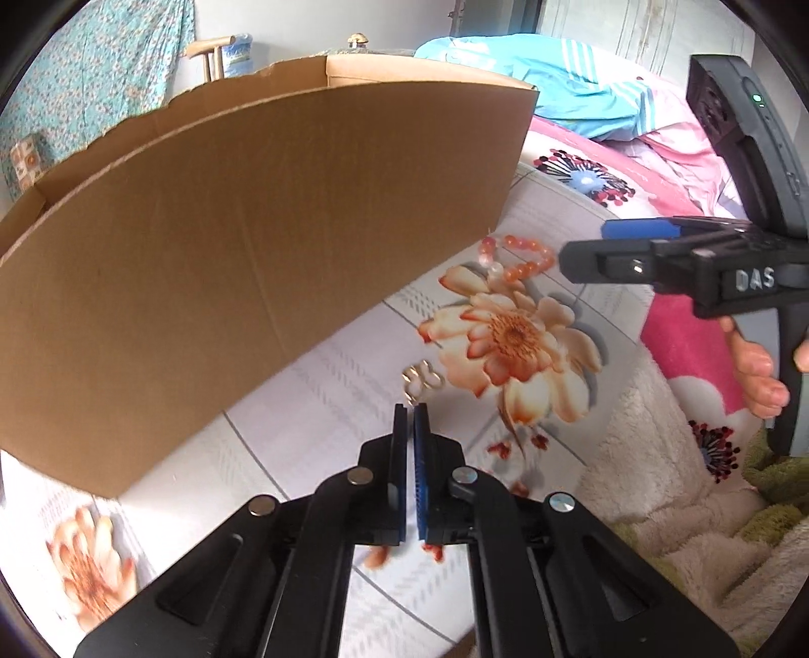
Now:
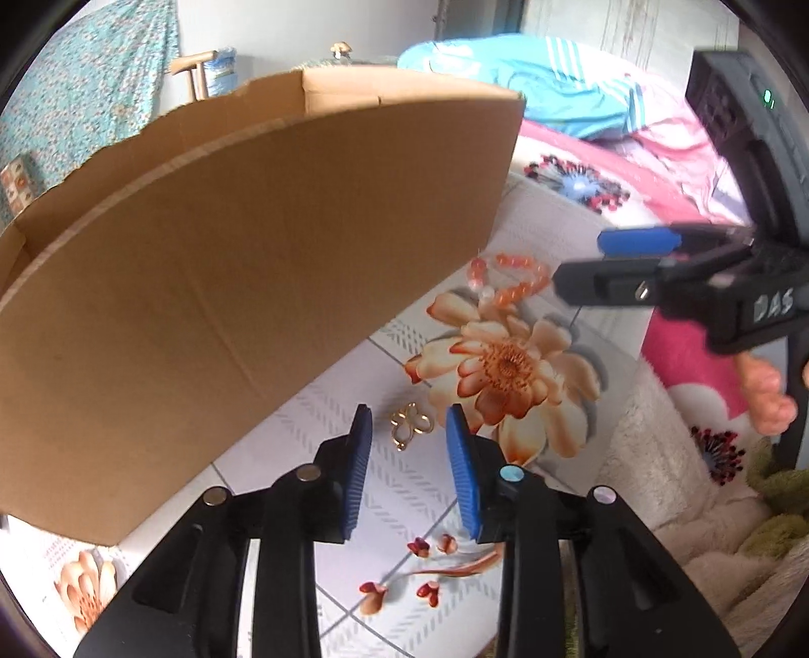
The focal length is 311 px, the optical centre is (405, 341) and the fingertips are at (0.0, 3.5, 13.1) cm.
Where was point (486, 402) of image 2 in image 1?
[494, 365]
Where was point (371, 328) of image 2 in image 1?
[387, 292]
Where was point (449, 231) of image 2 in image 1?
[463, 207]
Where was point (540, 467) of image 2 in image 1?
[543, 429]
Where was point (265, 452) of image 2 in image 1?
[278, 401]
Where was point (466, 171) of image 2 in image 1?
[482, 152]
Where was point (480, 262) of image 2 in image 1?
[490, 241]
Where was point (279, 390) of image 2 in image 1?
[299, 342]
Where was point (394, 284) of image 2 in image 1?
[411, 250]
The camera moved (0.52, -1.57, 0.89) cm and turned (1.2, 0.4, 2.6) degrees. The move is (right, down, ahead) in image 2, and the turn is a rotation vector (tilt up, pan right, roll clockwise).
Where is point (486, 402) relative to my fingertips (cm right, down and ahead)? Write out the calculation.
Match in image 1: (494, 365)
Lens distortion: small
With the camera's turn undone = (494, 365) rotated by (-1.2, -0.4, -2.6) degrees = (493, 367)
Parallax in y = 367 - 402 = -35 px
Pixels from centre = 367 - 341 = 26 px
Depth = (focal length * move down - pixels from centre * move ahead) / parallax = (311 * (-1.57) - 26 * 0.89) / (-35) = (-488.27 - 23.14) / (-35) = -511.41 / (-35) = 14.6 cm
Right of the camera: about 4.0 cm
Down from the camera: about 3.0 cm
From the fingertips = (right, down, depth) - fingertips = (4.0, 3.0, 14.6) - (0.0, 3.5, 13.1) = (4.0, -0.5, 1.5) cm
Between the fingers? no
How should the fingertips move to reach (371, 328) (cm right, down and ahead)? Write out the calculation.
Match in image 1: (387, 292)
Lens distortion: small
With the camera's turn undone = (387, 292) rotated by (-1.2, -0.4, -2.6) degrees = (383, 300)
Parallax in y = 300 - 328 = -28 px
Pixels from centre = 300 - 341 = -41 px
Depth = (focal length * move down - pixels from centre * move ahead) / parallax = (311 * (-1.57) - (-41) * 0.89) / (-28) = (-488.27 - (-36.49)) / (-28) = -451.78 / (-28) = 16.1 cm
Right of the camera = (x - centre x) * depth / focal length = (371 - 405) * 16.1 / 311 = -1.8 cm
Down from the camera = (y - centre y) * depth / focal length = (328 - 341) * 16.1 / 311 = -0.7 cm
From the fingertips = (right, down, depth) - fingertips = (-1.8, -0.7, 16.1) - (0.0, 3.5, 13.1) = (-1.8, -4.2, 3.0) cm
Between the fingers? no
